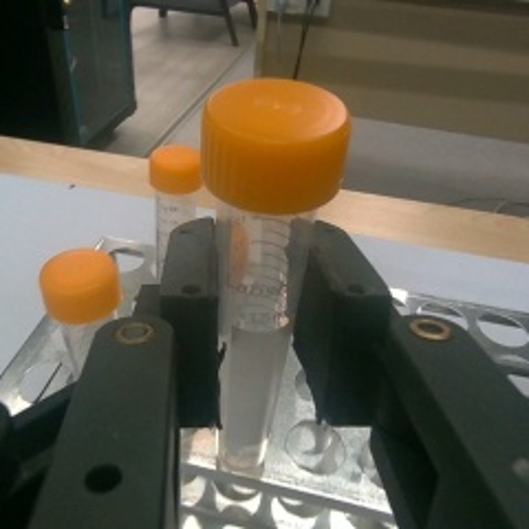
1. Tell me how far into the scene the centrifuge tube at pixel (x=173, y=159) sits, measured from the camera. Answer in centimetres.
Close to 17.9 cm.
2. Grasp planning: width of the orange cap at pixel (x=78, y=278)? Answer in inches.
0.8 in wide.
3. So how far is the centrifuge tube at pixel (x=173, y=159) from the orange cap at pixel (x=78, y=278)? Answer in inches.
2.8 in
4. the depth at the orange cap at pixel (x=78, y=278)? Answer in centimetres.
Approximately 12.6 cm.
